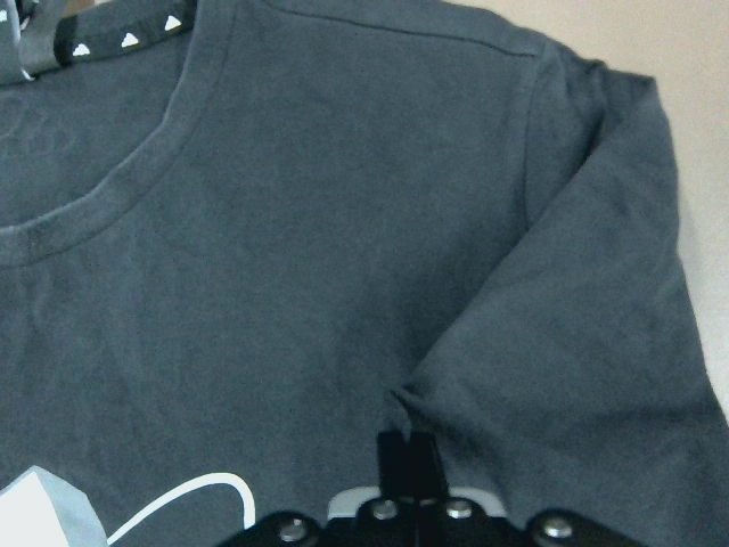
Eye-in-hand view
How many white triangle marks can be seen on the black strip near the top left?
Three
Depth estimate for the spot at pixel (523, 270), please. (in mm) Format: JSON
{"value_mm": 176}
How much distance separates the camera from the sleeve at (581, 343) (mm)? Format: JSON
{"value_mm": 175}
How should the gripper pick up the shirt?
Pinch a fold of the fabric gently.
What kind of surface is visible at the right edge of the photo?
A plain, light beige surface is visible there.
